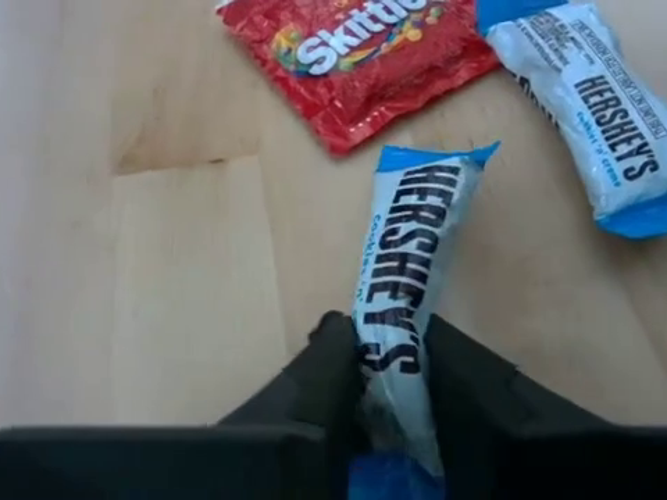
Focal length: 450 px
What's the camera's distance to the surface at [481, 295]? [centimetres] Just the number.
11.6

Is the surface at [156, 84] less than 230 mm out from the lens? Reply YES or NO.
YES

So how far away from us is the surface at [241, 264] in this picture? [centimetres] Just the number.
12.0

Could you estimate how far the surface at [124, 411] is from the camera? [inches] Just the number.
4.1

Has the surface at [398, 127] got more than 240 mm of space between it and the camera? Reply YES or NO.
NO

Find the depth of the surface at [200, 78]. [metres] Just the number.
0.146

